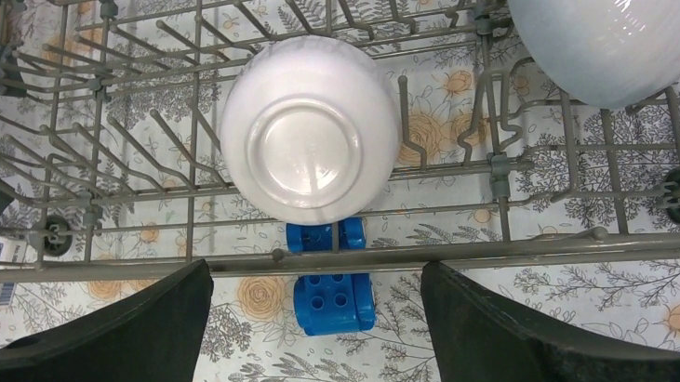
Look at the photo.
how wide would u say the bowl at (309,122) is ~9.6 centimetres
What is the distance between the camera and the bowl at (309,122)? ~20.4 centimetres
